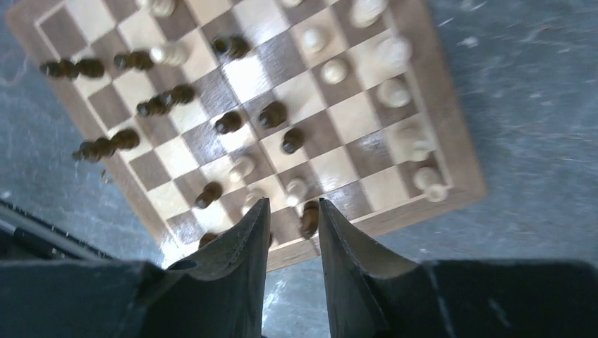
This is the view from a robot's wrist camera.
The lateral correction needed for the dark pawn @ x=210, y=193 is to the left.
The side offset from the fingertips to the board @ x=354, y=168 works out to 4.7cm right.
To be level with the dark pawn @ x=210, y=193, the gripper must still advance 6.1cm.
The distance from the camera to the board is 23.7cm.
